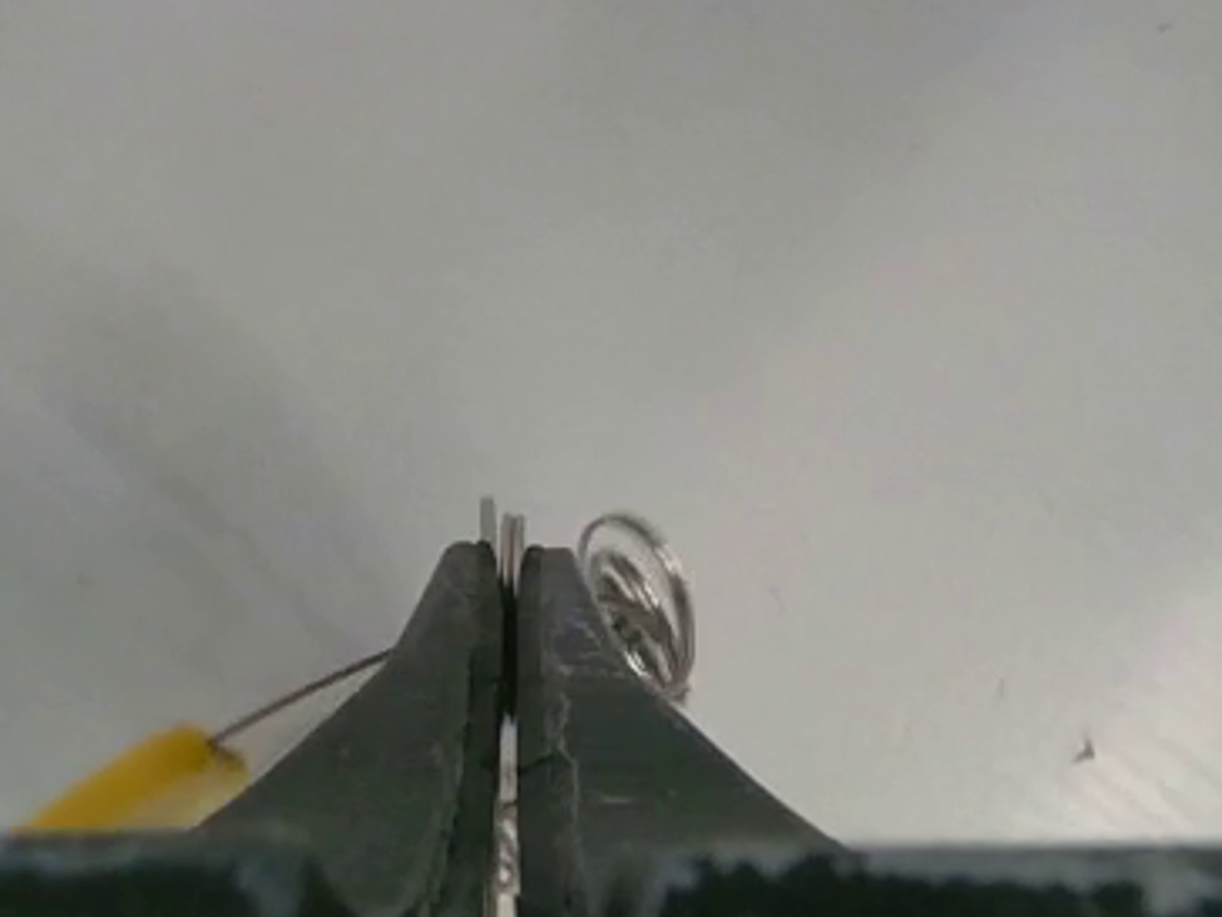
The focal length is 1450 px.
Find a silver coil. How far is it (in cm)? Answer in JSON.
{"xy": [639, 592], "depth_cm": 26.5}
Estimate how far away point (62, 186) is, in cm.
27.3
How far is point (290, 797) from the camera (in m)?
0.084
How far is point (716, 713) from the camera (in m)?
0.261
